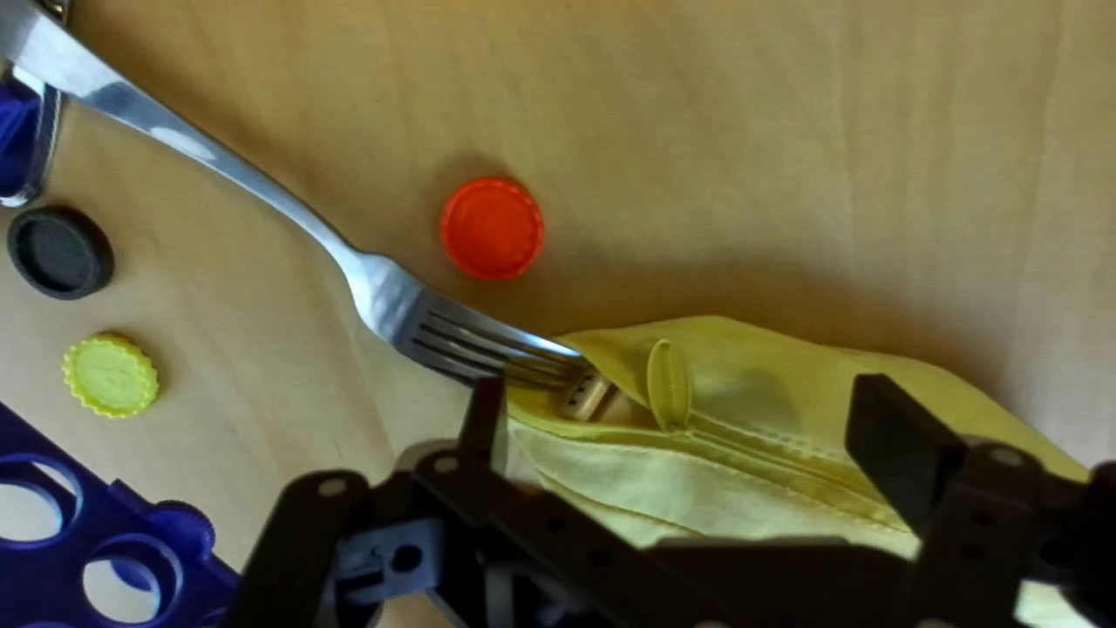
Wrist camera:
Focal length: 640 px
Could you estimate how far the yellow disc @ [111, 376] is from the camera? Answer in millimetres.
~232 mm
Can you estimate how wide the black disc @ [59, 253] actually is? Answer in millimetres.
~33 mm
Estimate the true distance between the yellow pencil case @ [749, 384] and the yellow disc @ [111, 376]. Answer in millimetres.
~222 mm
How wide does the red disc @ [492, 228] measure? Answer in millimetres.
~33 mm
